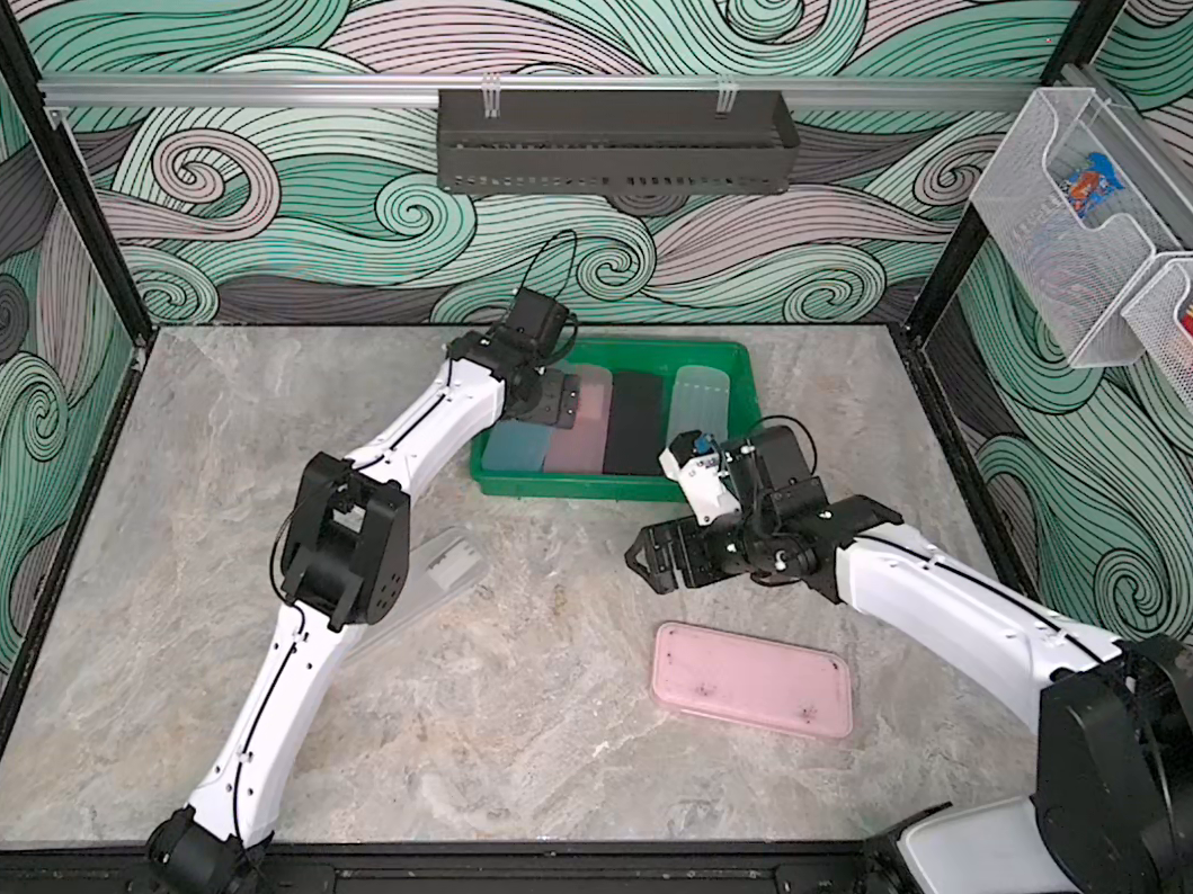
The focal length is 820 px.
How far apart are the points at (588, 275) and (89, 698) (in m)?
0.839
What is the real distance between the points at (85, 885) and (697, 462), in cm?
70.8
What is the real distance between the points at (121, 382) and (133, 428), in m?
0.154
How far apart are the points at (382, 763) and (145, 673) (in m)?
0.282
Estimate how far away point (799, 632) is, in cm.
92.9
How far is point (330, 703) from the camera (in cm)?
87.8
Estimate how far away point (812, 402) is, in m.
1.148
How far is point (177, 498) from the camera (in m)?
1.046
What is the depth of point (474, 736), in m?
0.854
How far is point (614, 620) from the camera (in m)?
0.939
